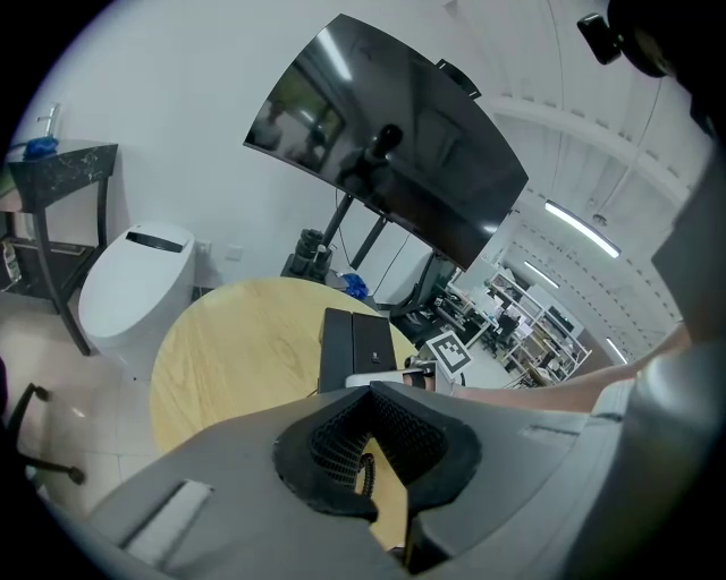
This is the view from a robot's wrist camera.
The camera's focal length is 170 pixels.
* **camera depth of pixel 347,317:** 0.270 meters
* **farther one between pixel 442,385 and pixel 277,270:** pixel 277,270
* **less depth (pixel 514,347 vs pixel 331,333):** pixel 331,333
* **viewer distance to pixel 273,236:** 0.892 meters
* **camera range to pixel 442,209:** 0.653 meters
